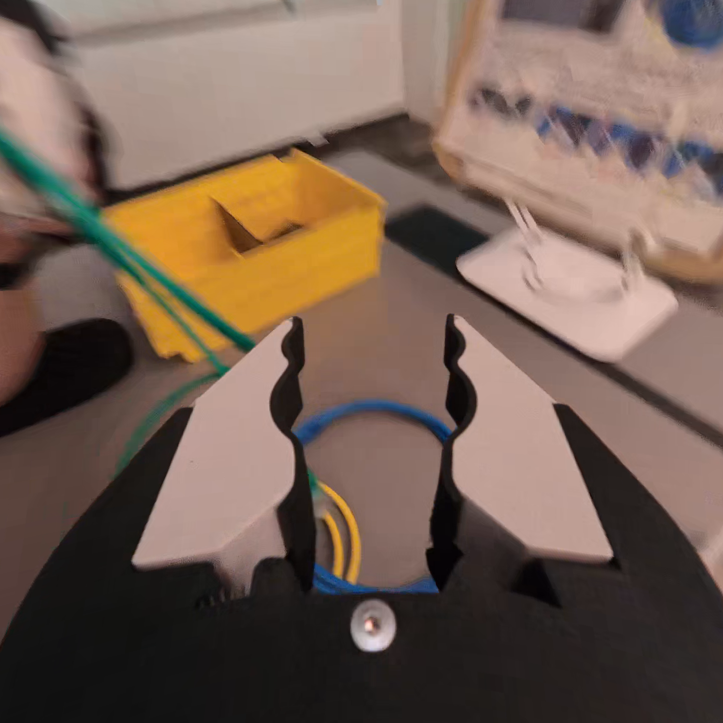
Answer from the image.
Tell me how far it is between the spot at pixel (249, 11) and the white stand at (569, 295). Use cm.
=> 301.2 centimeters
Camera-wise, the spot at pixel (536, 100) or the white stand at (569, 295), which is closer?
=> the spot at pixel (536, 100)
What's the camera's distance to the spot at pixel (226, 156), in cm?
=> 273.3 centimeters
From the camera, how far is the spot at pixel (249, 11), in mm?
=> 2415 millimeters
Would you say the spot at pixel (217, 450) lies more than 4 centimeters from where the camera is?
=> yep
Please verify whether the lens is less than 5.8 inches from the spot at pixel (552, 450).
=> yep
